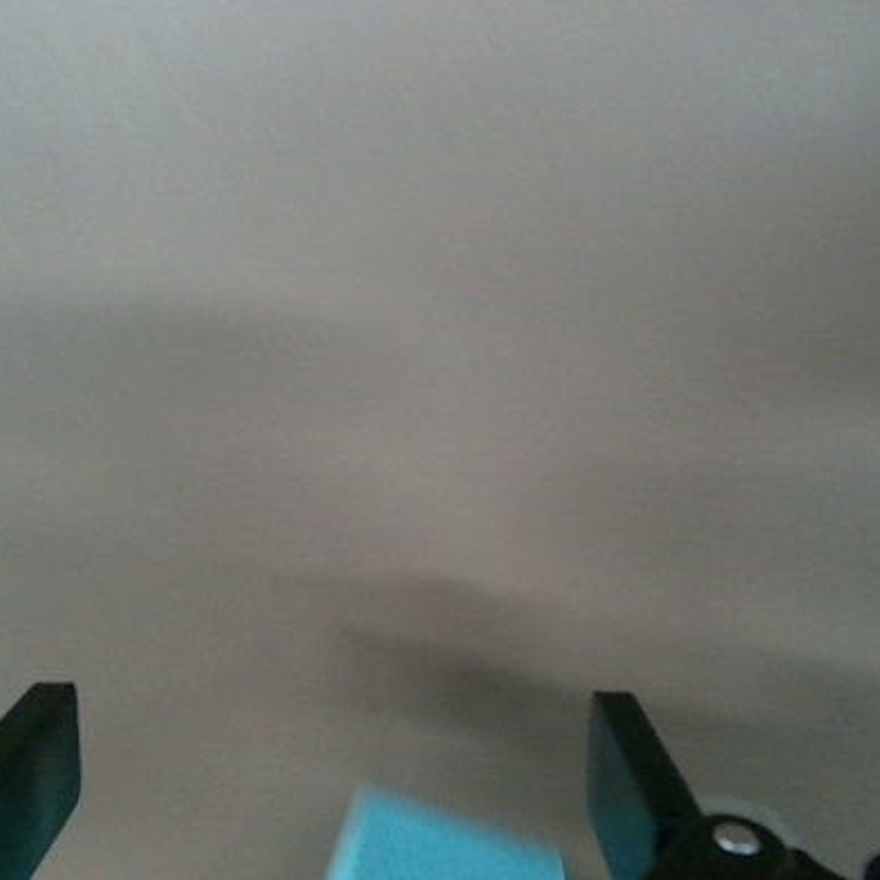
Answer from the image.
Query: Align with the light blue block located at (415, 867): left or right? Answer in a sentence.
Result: Horizontally, the light blue block located at (415, 867) is offset from the gripper to the right.
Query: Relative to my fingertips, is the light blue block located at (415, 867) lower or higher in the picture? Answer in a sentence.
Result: The light blue block located at (415, 867) is lower in the picture.
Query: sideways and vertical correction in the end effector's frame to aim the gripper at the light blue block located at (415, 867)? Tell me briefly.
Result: Move 16 mm to the right and 37 mm down.
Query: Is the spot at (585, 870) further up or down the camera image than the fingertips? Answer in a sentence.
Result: In the camera image, the spot at (585, 870) appears further down.
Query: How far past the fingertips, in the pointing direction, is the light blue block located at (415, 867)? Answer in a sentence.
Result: The axial distance from the jaws to the light blue block located at (415, 867) is 16 mm.
